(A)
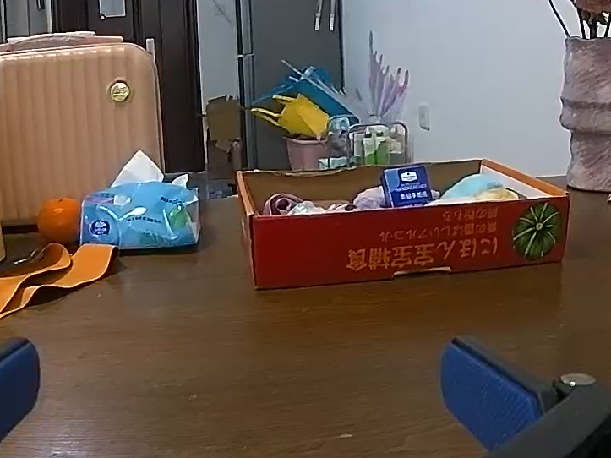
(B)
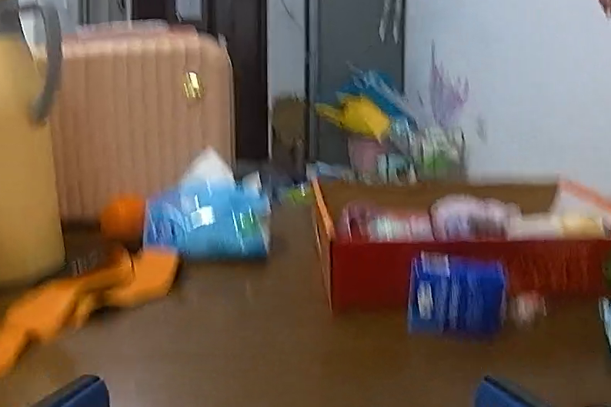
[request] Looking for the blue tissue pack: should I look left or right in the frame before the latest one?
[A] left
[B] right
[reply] A
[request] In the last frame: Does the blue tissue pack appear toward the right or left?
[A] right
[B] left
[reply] A
